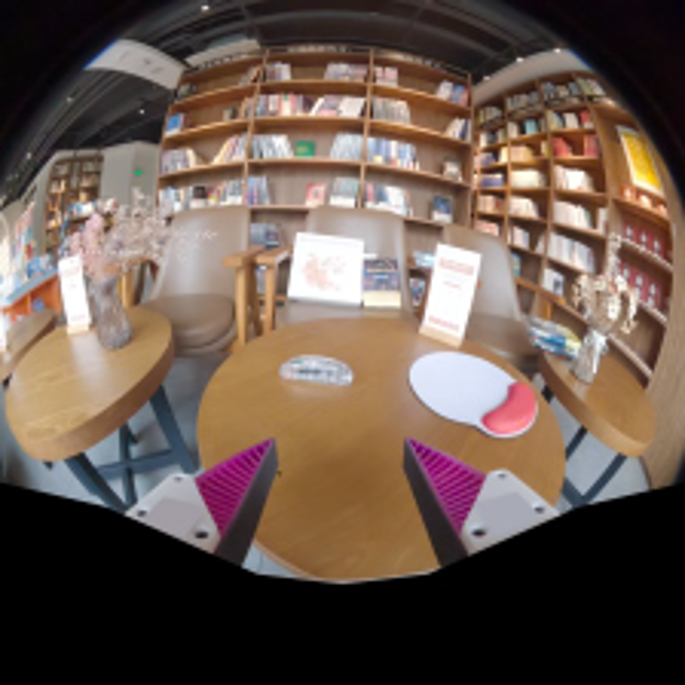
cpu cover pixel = No cpu cover in this image.
the small grey-white mouse z-depth (meters) = 0.424
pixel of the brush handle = No brush handle in view.
round wooden table pixel = (337, 429)
depth at the spot at pixel (304, 389) (meters) = 0.401
